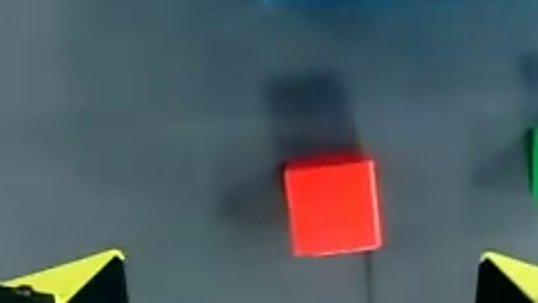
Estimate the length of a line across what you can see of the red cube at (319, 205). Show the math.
Real size ~ 3.1 cm
Edges: (285, 209), (381, 200)
Size in pixels = sqrt((381 - 285)**2 + (209 - 200)**2) = 96 px
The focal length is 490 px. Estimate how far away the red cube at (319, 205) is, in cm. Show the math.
Distance = focal length * real size / size in pixels = 490 * 3.1 / 96 = 15.8 cm
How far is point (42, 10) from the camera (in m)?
0.18
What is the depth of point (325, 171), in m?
0.15
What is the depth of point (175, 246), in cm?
17.9
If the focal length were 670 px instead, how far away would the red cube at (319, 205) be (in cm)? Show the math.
Distance = focal length * real size / size in pixels = 670 * 3.1 / 96 = 21.6 cm
